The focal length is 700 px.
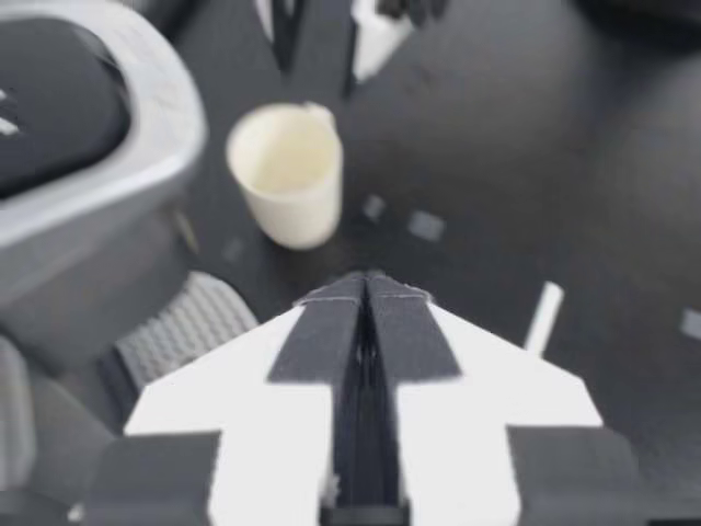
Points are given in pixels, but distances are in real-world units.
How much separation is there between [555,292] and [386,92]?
0.724 ft

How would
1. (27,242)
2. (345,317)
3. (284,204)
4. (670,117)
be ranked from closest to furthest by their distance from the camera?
1. (345,317)
2. (27,242)
3. (284,204)
4. (670,117)

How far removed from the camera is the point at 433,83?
23.39 inches

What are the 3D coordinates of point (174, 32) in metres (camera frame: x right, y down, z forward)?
(-0.173, -0.198, 0.611)

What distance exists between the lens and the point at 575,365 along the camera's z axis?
19.18 inches

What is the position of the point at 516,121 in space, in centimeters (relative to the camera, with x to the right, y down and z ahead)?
(11.9, -11.3, 57.6)

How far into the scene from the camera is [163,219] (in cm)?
26.7

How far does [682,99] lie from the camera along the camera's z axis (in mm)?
579

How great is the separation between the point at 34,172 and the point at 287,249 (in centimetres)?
31.9

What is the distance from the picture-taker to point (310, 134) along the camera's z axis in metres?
0.50

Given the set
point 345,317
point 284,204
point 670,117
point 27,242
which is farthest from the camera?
point 670,117

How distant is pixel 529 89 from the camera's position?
589 mm

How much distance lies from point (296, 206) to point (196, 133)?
0.742 ft

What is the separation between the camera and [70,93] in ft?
0.77

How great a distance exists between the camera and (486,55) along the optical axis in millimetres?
605

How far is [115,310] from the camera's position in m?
0.28

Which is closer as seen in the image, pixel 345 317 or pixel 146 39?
pixel 345 317

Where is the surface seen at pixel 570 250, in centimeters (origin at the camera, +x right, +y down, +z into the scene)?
(14.8, -0.6, 52.5)

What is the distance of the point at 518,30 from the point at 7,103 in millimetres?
485

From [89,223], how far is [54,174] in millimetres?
18

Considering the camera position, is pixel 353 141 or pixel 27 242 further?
pixel 353 141

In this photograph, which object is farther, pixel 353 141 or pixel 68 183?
pixel 353 141

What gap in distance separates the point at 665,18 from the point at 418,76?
0.22 metres
